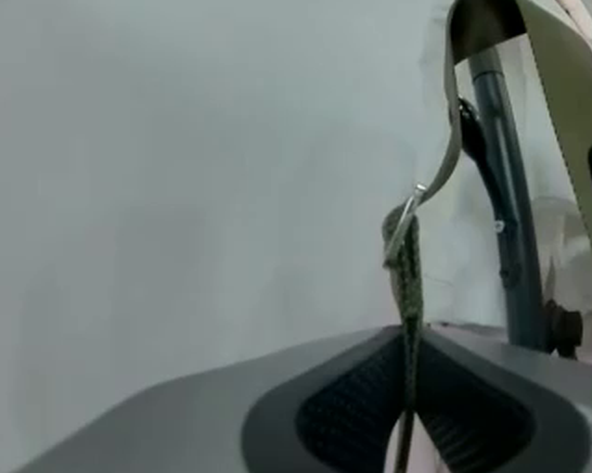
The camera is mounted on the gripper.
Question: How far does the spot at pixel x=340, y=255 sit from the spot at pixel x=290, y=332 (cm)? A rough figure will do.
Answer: 11 centimeters

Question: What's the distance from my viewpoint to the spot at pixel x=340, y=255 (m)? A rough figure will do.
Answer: 0.35 meters

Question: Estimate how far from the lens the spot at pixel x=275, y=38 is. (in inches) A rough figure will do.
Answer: 13 inches

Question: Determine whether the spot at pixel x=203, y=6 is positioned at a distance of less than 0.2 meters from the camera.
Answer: no

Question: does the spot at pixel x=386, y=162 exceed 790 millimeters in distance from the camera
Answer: no

